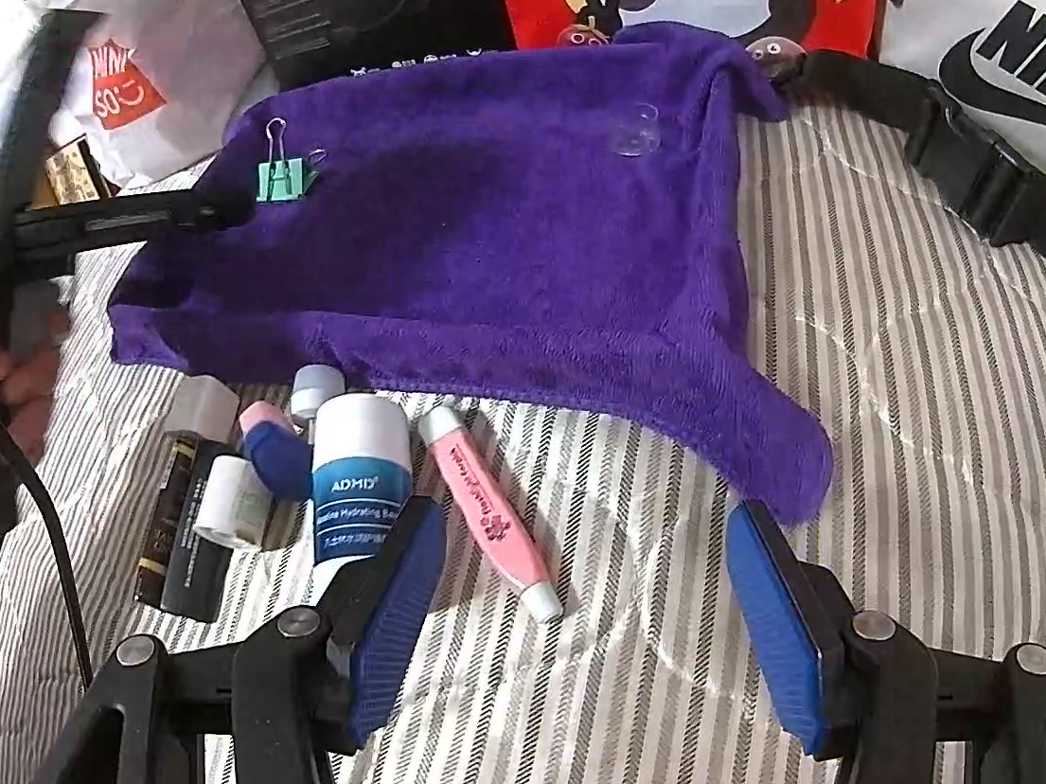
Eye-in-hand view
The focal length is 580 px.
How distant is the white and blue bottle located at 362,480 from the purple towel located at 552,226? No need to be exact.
A straight line from the purple towel located at 552,226 to the white and blue bottle located at 362,480 would be 15 cm long.
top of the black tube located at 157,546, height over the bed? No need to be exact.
Measured up from the bed, the highest point of the black tube located at 157,546 is at 2 cm.
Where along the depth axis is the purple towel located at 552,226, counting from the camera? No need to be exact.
The photo places the purple towel located at 552,226 at a depth of 26 cm.
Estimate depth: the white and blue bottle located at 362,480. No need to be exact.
Looking through the camera, the white and blue bottle located at 362,480 is about 18 cm away.
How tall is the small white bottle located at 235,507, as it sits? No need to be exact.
The small white bottle located at 235,507 rises 3 cm from the bed.
